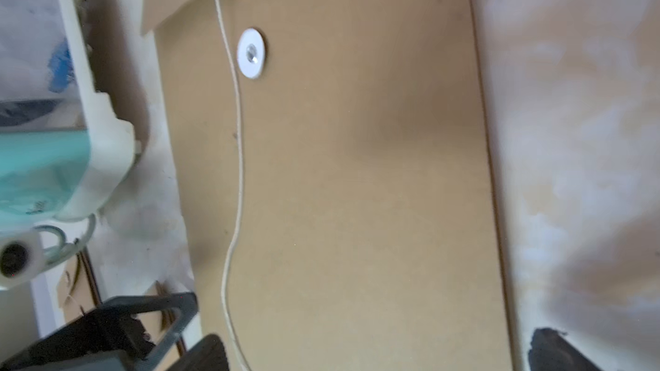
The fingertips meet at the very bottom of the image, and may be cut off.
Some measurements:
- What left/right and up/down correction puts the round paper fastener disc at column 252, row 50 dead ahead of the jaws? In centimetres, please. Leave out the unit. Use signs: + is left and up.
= 6.9, 6.7
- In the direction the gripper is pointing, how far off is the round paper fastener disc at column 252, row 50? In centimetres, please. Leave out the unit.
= 11.6
